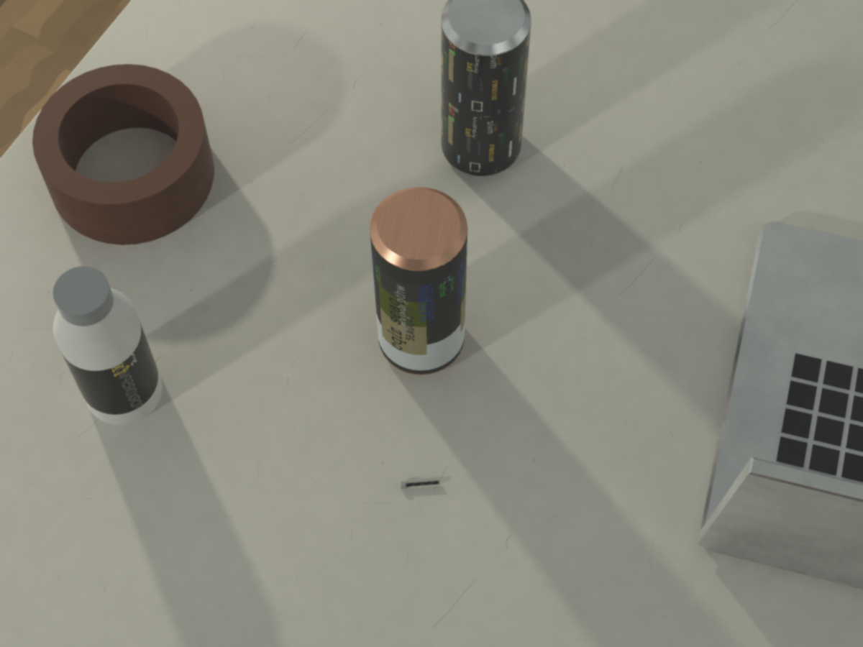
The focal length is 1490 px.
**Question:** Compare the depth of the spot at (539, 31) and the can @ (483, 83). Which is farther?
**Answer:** the spot at (539, 31)

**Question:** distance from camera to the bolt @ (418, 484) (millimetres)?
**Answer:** around 875 millimeters

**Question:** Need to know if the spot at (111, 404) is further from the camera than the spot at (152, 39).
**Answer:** no

